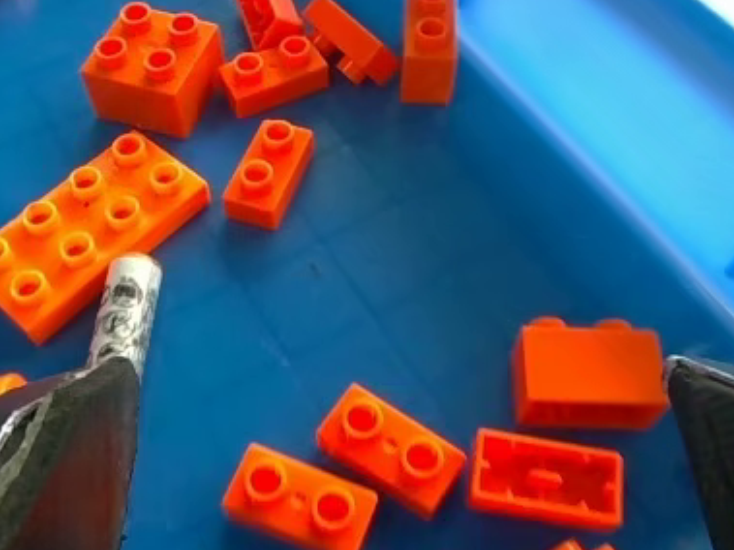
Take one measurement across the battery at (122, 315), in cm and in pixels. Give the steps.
Actual span ≈ 1.3 cm
Edges: (99, 310), (154, 322)
Span in the image = √((154 - 99)² + (322 - 310)²) = 56 px
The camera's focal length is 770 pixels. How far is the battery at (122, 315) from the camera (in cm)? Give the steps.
Depth = focal length × actual span / span in the image = 770 × 1.3 / 56 = 17.9 cm
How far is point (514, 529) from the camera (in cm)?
16.1
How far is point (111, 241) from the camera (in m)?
0.20
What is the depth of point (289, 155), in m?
0.21
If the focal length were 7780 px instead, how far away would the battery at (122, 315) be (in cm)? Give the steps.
Depth = focal length × actual span / span in the image = 7780 × 1.3 / 56 = 180.6 cm
